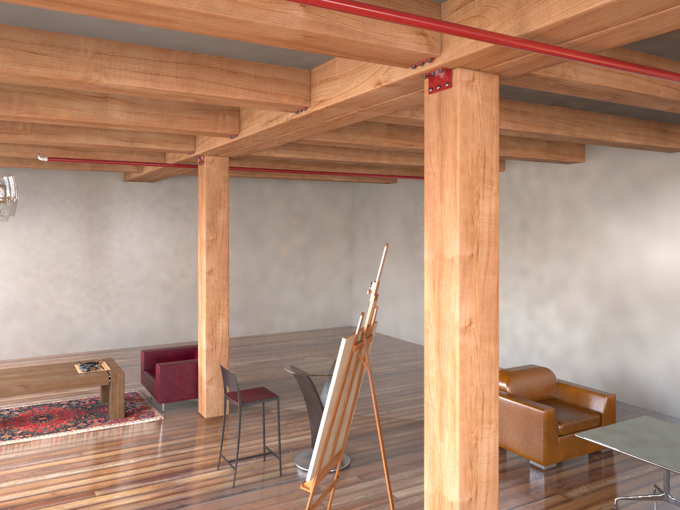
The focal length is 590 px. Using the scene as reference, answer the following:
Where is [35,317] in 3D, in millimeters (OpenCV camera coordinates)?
(-5260, 1542, 10163)

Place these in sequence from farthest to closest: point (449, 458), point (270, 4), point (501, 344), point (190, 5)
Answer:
point (501, 344), point (449, 458), point (270, 4), point (190, 5)

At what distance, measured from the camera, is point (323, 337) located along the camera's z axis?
469 inches

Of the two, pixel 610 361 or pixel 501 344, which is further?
pixel 501 344

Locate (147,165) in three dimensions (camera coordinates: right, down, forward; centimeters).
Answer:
(-242, -79, 738)

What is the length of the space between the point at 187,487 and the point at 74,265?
6581mm

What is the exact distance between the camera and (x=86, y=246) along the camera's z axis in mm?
10572

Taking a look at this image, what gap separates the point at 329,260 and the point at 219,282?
20.3ft

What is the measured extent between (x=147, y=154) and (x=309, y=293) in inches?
226

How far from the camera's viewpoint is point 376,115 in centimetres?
439

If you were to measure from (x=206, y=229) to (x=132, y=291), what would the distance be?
4.83 meters

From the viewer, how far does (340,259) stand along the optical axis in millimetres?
13200

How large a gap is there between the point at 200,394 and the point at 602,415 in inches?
175

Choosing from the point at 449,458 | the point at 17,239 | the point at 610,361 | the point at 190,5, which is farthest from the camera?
the point at 17,239

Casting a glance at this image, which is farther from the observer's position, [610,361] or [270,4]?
[610,361]

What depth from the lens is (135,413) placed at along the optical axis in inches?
277

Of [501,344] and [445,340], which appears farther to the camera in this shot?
[501,344]

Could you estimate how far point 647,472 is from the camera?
5384mm

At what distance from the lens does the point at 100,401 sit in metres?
7.50

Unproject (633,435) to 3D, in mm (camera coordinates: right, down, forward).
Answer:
(2364, 1678, 4743)

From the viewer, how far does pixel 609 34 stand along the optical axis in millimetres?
2550

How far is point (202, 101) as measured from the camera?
410 centimetres

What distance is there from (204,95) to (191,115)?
1.49 m
